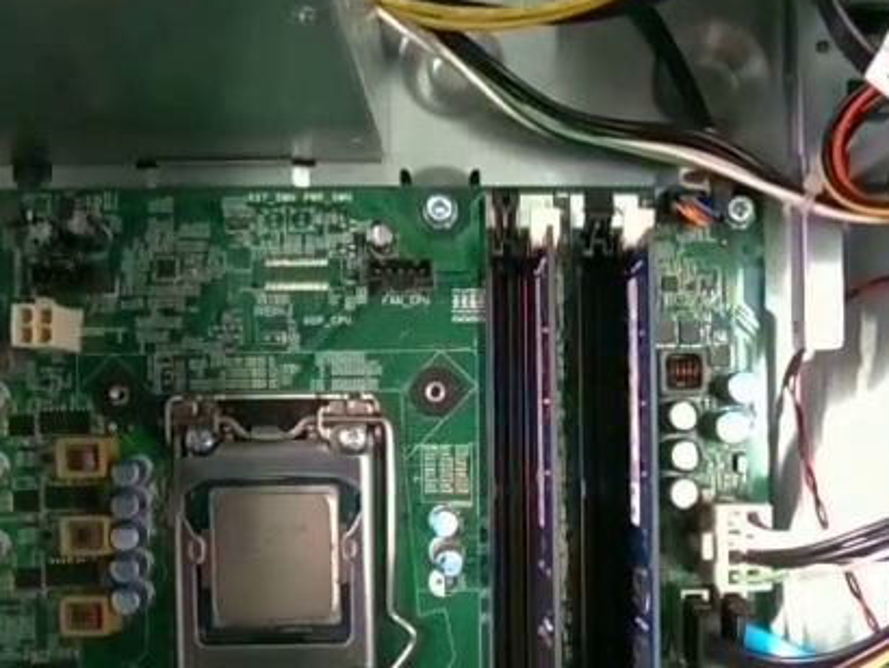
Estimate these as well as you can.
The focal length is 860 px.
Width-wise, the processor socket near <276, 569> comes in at 0.030 metres.
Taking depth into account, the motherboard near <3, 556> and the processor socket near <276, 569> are 0.066 metres apart.
